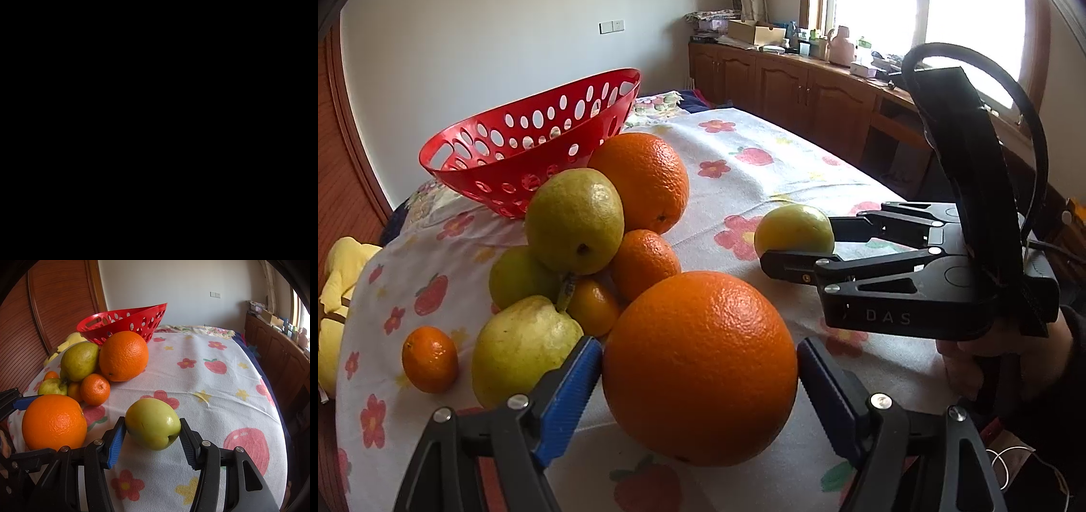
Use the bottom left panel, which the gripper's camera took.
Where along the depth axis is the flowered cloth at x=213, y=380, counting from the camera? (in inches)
about 7.0 inches
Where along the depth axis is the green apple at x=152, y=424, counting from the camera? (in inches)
about 3.6 inches
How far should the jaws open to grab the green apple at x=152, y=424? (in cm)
about 4.4 centimeters
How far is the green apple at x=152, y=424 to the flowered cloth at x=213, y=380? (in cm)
about 13.9 centimeters
